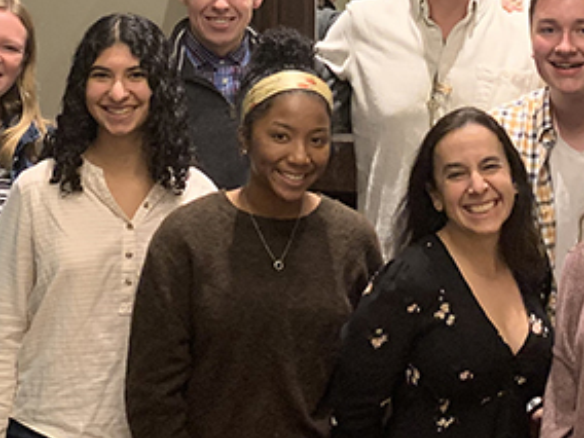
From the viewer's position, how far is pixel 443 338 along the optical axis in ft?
6.15

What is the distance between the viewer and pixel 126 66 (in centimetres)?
206

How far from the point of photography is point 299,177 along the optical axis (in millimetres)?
1930

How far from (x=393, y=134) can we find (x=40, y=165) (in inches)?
28.8

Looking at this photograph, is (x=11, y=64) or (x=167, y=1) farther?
(x=167, y=1)

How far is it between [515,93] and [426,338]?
0.72 m

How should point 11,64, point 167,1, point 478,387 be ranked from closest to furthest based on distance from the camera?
point 478,387, point 11,64, point 167,1

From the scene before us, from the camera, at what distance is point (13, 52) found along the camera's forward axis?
2351 mm

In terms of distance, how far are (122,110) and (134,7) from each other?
4.93 ft

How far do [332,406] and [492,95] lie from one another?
2.62ft

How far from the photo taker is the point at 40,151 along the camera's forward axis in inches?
90.1

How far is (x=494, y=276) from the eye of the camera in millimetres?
1965

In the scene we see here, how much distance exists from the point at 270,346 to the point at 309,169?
282 millimetres

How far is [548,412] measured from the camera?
6.23ft

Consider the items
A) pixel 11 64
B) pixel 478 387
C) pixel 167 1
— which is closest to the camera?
pixel 478 387

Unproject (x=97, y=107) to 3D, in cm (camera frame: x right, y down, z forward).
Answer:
(-33, -19, 207)

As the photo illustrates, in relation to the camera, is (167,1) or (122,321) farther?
(167,1)

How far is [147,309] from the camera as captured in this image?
75.9 inches

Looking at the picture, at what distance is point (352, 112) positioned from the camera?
259cm

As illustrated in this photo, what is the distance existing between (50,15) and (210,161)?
121 centimetres

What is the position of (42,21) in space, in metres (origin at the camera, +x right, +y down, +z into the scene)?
(-0.71, -0.56, 3.50)

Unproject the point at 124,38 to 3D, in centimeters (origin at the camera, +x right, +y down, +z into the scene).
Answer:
(-28, -30, 207)

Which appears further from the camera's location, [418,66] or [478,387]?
[418,66]
